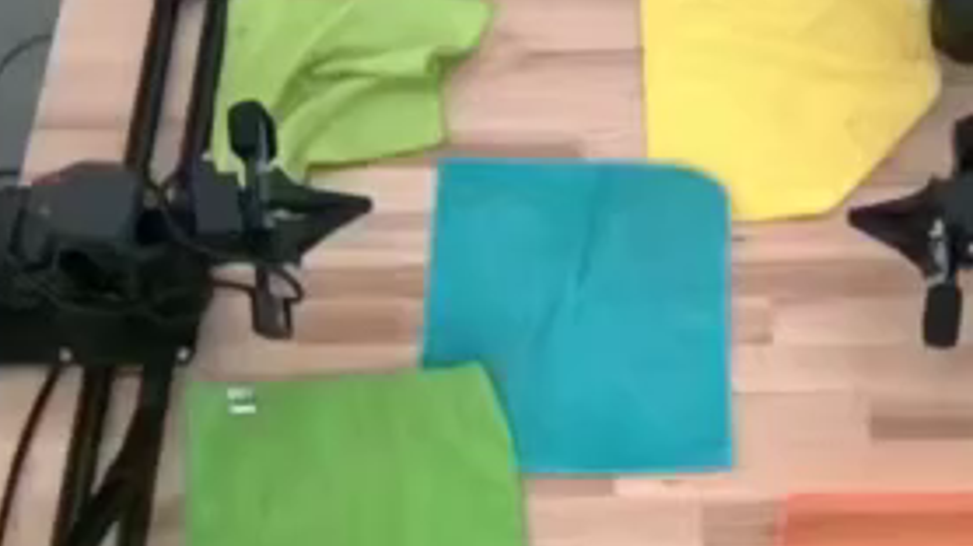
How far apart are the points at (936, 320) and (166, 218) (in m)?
0.60
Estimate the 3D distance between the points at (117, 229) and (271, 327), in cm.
13.0
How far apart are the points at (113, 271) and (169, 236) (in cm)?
5.1
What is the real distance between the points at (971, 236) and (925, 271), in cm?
8.5
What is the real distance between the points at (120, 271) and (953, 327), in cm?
64.2
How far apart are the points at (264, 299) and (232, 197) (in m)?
0.08
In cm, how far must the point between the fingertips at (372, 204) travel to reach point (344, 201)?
2.2
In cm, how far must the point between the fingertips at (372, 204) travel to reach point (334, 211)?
3.1
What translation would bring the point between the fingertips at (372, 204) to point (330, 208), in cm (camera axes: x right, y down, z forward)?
-3.4, 0.3, 0.2
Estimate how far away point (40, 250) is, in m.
0.84
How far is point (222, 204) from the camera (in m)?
0.80
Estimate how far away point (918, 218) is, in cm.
95.3
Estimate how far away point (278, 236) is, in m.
0.86
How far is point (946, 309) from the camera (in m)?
0.87
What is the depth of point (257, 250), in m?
0.85
